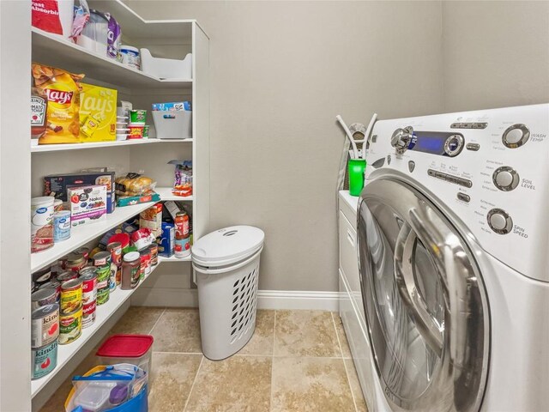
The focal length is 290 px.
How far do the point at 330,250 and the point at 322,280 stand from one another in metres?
0.21

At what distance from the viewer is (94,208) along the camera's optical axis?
4.09 feet

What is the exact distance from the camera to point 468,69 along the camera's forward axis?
5.17 feet

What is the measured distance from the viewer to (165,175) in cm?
189

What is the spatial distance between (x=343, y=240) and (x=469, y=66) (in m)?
1.18

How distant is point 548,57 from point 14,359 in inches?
82.5

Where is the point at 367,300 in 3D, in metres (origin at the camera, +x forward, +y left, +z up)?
(1.06, -0.34, -0.35)

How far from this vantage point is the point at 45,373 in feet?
2.90

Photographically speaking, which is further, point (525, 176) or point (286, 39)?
point (286, 39)

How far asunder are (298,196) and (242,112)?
0.63m

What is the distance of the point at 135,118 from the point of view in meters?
1.52

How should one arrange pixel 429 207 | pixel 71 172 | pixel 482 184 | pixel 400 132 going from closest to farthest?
pixel 482 184 < pixel 429 207 < pixel 400 132 < pixel 71 172

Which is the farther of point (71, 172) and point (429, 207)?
point (71, 172)

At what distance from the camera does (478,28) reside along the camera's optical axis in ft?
4.95

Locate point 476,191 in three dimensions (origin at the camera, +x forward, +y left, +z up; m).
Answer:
(0.52, -0.37, 0.03)

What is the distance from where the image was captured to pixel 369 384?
41.4 inches

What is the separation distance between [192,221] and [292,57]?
116cm

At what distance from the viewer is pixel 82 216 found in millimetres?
1201

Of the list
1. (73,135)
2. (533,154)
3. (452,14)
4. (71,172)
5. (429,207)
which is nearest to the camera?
(533,154)

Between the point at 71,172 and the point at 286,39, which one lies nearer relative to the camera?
the point at 71,172

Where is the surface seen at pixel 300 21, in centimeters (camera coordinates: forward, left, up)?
(172, -16, 111)

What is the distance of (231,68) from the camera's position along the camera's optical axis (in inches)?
69.0

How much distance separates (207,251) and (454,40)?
5.98 feet
